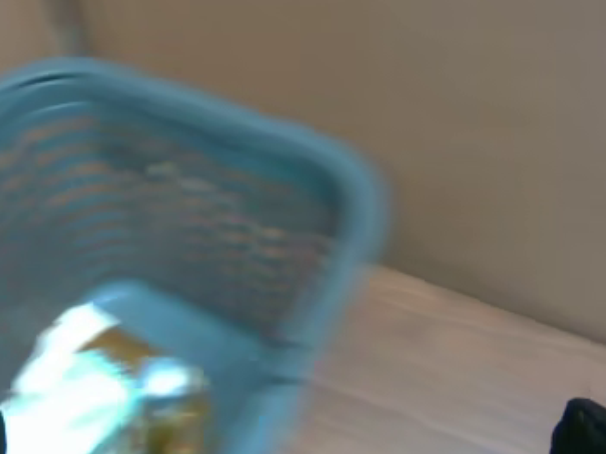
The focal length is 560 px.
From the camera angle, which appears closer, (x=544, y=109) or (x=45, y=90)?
(x=45, y=90)

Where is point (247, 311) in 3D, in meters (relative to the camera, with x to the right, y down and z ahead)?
(-0.054, 0.081, 0.537)

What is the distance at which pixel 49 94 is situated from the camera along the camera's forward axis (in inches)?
16.21

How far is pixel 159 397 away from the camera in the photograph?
0.500 m

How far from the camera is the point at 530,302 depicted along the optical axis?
64.3 cm

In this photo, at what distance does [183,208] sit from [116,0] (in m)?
0.275

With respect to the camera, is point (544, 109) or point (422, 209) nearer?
point (544, 109)

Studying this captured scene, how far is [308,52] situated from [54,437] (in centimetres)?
40.4

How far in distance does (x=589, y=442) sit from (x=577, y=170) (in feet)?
1.539

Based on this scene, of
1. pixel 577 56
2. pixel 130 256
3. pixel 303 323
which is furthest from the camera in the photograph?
pixel 130 256

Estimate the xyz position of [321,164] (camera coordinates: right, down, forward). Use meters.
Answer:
(0.012, -0.041, 0.378)

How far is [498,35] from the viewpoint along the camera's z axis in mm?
453

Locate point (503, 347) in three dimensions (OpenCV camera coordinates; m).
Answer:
(0.215, 0.131, 0.623)

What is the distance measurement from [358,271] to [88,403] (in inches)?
11.00

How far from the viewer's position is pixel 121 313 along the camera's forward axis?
0.566 metres

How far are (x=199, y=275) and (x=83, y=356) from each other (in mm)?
128

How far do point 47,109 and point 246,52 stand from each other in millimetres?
220

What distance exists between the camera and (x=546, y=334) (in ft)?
2.099

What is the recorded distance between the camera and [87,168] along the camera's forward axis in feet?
1.546

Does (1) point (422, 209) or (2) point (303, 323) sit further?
(1) point (422, 209)

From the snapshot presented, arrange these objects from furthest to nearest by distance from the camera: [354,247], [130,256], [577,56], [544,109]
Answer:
1. [130,256]
2. [544,109]
3. [577,56]
4. [354,247]

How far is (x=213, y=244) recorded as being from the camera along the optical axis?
19.32 inches

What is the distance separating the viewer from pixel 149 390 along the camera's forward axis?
0.500 meters
